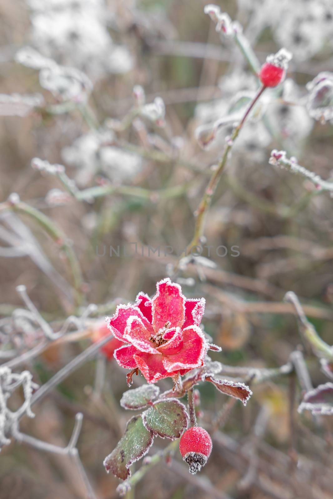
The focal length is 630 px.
What size is the thorny stem near column 217, row 177 along its longest edge?
1: 96 mm
2: 185 mm
Answer:
1
Can you tell whether the red rose flower near column 159, row 333 is broader than 30 mm?
1: Yes
2: No
Answer:
1
Looking at this photo, what's the depth of the green leaf near column 129, row 448?
1: 190 mm
2: 272 mm
Answer:
2
Between the red rose flower near column 159, row 333 and the thorny stem near column 217, row 177, what's closest to the camera?
1: the red rose flower
2: the thorny stem
Answer:
1
